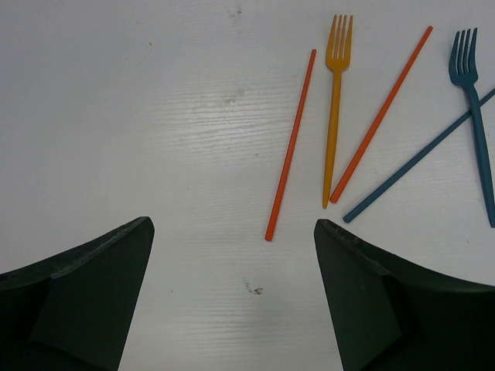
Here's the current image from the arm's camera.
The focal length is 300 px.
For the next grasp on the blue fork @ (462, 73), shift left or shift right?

right

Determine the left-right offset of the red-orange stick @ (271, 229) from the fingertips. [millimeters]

right 30 millimetres

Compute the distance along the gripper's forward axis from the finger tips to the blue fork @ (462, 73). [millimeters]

176 millimetres

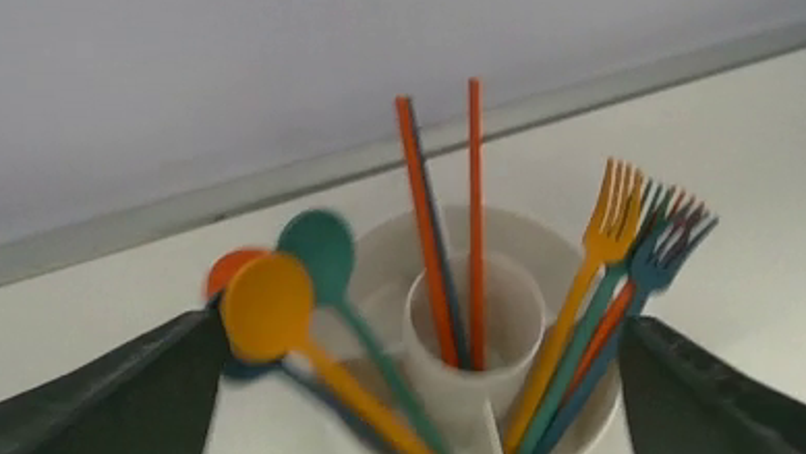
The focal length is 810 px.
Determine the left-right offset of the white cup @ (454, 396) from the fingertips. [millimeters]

right 7 millimetres

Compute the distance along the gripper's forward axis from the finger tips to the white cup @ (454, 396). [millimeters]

88 millimetres

